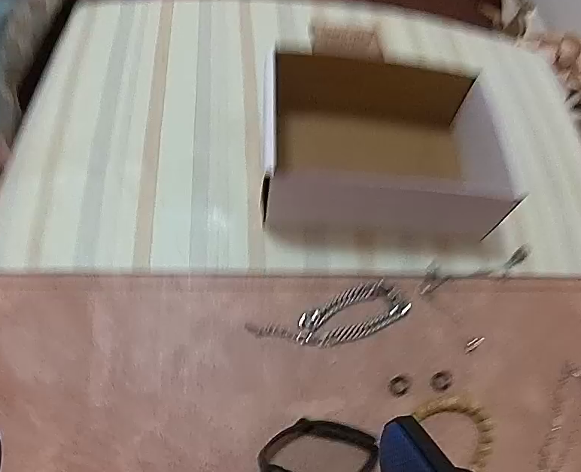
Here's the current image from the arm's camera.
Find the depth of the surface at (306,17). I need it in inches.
18.1 inches, roughly.
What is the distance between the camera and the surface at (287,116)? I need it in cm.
Its depth is about 38.8 centimeters.
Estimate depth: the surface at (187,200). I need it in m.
About 0.345 meters.
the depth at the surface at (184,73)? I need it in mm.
The surface at (184,73) sits about 405 millimeters away.
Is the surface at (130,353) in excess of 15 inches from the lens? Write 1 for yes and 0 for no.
0
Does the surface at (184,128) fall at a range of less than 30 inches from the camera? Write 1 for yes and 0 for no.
1
